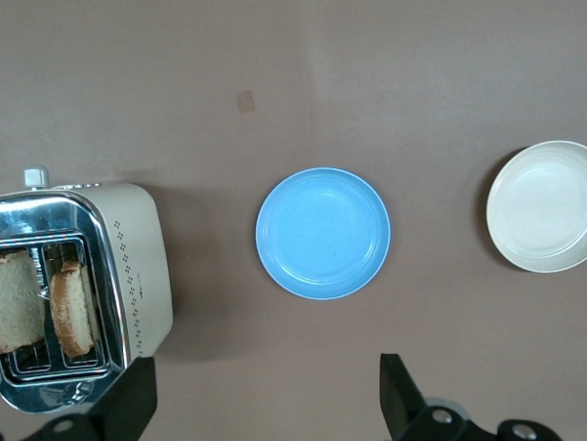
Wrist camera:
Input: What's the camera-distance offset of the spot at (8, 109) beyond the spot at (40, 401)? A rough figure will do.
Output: 126 mm
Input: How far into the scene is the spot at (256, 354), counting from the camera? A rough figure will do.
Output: 612 mm
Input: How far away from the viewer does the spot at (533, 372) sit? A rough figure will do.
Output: 622 mm
